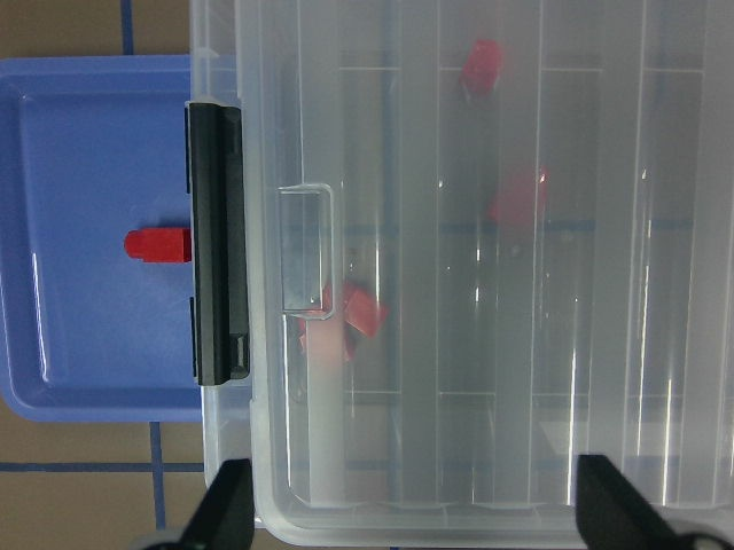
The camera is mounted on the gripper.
[request] Tell me if pixel (180,179) is beyond 22 cm from the camera. Yes or no?
[reply] yes
[request] How far away does pixel (249,527) sit from the point where this was shot?
[reply] 14.1 cm
[request] Distance between pixel (148,282) and pixel (12,69) please
[reply] 21.8 cm
[request] Which has more distance from the camera: pixel (226,115) or pixel (242,460)?
[reply] pixel (226,115)
[request] Could you estimate how far pixel (12,69) is from the camera?
[reply] 46.3 cm
